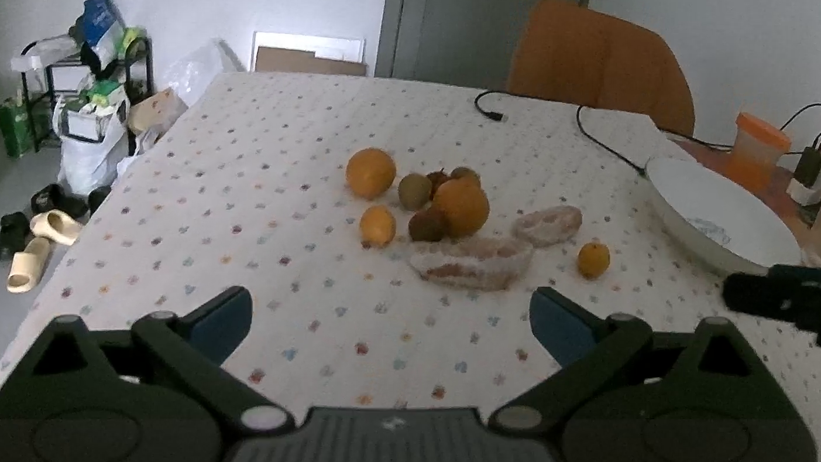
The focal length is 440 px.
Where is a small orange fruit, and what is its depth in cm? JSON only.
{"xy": [369, 173], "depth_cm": 32.6}
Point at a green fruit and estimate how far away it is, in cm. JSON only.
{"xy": [415, 185], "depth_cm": 32.8}
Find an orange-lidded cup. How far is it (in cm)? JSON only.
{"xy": [763, 143], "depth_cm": 45.3}
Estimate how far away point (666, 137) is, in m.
0.663
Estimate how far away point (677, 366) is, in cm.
6.5
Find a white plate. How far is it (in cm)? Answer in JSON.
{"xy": [704, 209], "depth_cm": 40.1}
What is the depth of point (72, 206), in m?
1.301
